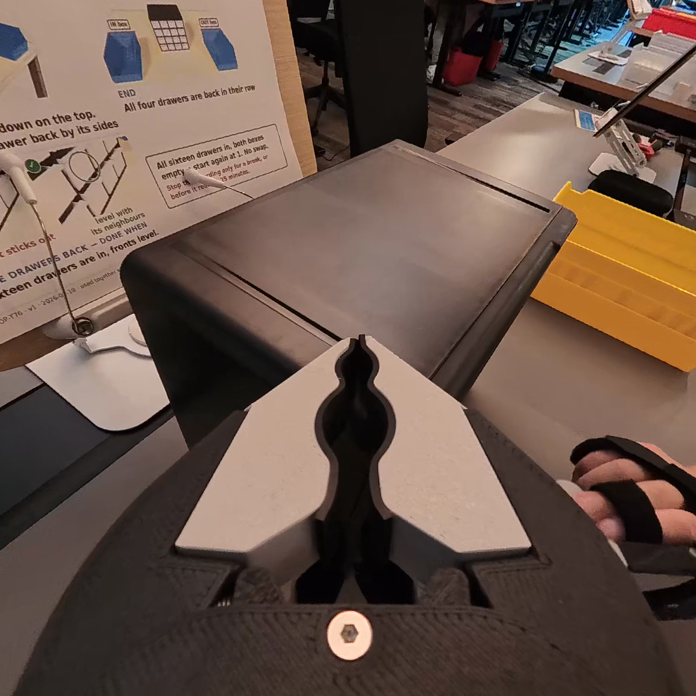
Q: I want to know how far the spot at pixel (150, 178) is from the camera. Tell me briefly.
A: About 273mm from the camera.
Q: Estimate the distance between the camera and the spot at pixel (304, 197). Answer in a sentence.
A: The camera is 236mm from the spot at pixel (304, 197).
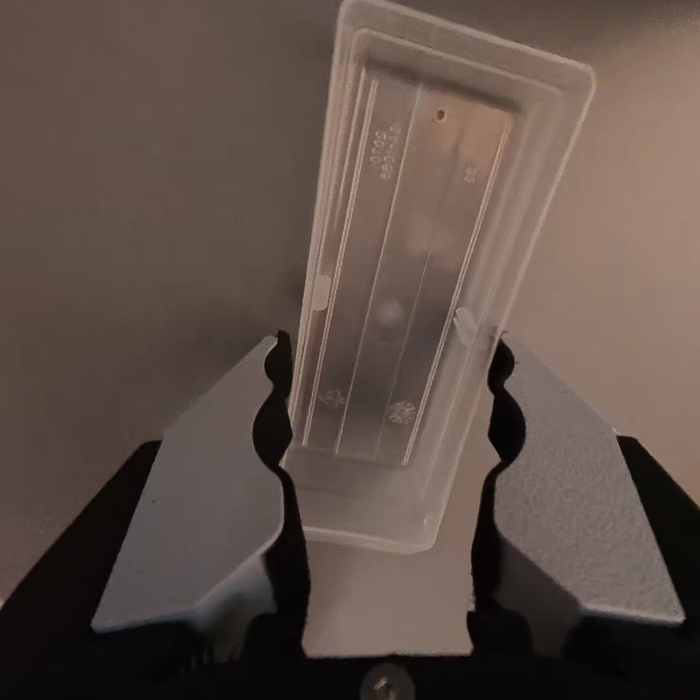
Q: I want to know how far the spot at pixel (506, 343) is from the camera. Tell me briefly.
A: About 118mm from the camera.
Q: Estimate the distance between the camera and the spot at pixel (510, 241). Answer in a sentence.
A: The camera is 147mm from the spot at pixel (510, 241).
